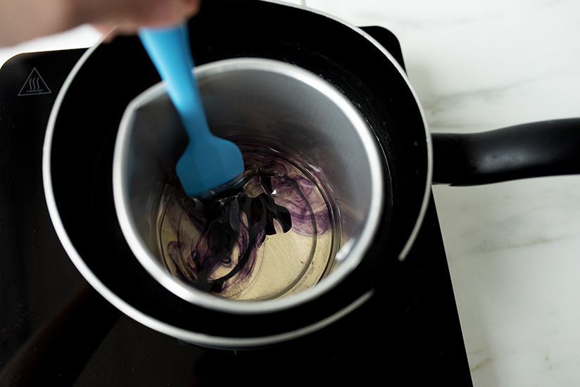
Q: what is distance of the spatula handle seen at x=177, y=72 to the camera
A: Around 25.3 cm
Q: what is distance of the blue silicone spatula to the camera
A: Around 27.1 cm
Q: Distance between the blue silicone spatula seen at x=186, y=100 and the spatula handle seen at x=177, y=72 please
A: Around 2.1 cm
